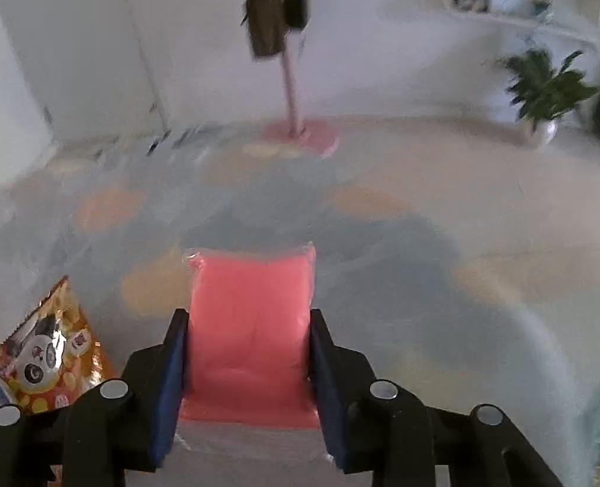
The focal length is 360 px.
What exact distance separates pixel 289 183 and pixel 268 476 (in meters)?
0.18

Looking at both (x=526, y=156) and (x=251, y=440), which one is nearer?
(x=251, y=440)

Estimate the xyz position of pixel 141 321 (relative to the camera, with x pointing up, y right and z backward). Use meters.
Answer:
(-0.044, -0.087, -0.185)

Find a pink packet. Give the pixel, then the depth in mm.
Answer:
[251, 323], 105 mm

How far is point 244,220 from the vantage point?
230mm

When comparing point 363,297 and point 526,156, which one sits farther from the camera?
point 526,156

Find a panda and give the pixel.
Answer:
(45, 351)

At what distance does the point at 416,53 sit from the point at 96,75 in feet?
5.32

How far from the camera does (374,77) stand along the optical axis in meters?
1.57

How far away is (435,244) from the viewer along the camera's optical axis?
0.685 ft

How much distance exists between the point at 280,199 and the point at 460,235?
1087 millimetres

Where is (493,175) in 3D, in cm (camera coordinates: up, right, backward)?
(27.9, 82.9, -136.3)

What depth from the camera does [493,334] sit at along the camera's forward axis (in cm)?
16.9

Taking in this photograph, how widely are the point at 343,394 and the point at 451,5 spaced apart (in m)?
1.72

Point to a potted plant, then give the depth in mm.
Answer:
[546, 92], 1218 mm

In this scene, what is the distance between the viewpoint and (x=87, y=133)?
182.1cm

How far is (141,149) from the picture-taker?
29.1cm

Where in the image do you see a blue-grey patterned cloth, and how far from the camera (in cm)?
[310,217], 22.8 cm

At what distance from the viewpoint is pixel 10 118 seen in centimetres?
143.7

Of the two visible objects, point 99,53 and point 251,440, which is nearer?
point 251,440

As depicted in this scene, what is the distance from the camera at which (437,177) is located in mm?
1374
